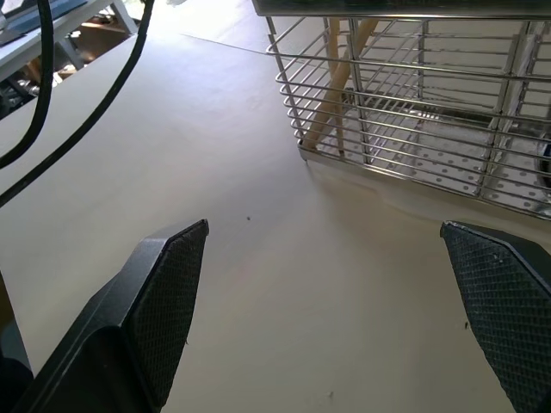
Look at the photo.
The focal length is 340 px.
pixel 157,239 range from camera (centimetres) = 7.9
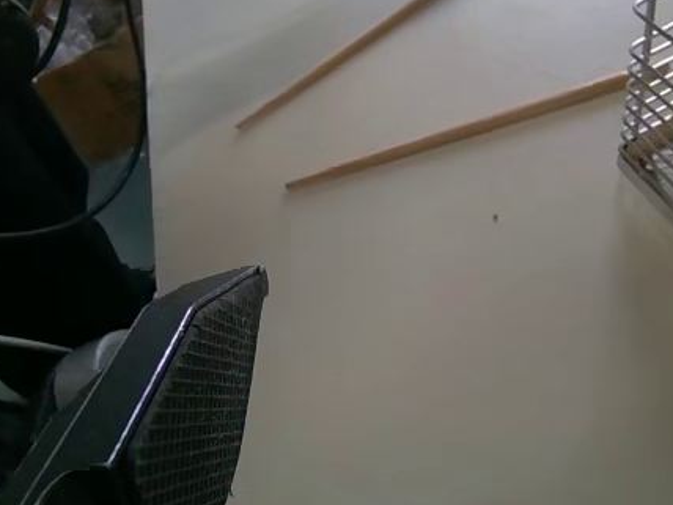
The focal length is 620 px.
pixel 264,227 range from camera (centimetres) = 37.1
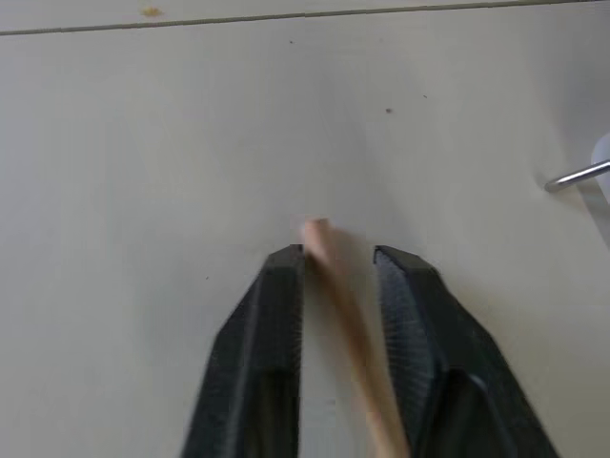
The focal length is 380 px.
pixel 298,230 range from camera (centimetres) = 10.9
